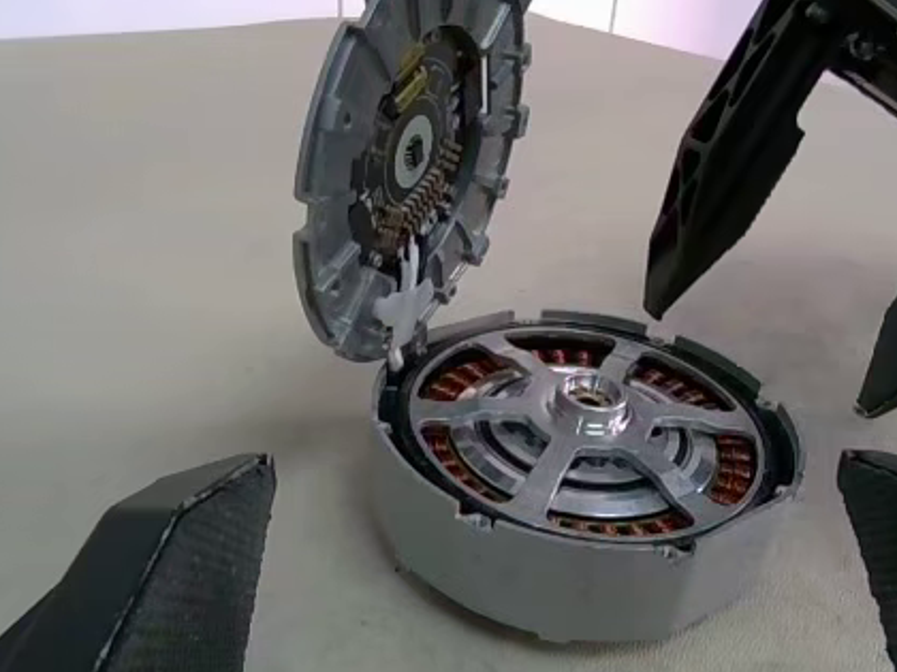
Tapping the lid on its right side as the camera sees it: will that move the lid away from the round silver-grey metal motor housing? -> yes
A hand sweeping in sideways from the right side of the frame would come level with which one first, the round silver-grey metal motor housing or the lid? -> the round silver-grey metal motor housing
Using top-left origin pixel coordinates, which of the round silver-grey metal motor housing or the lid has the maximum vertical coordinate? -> the round silver-grey metal motor housing
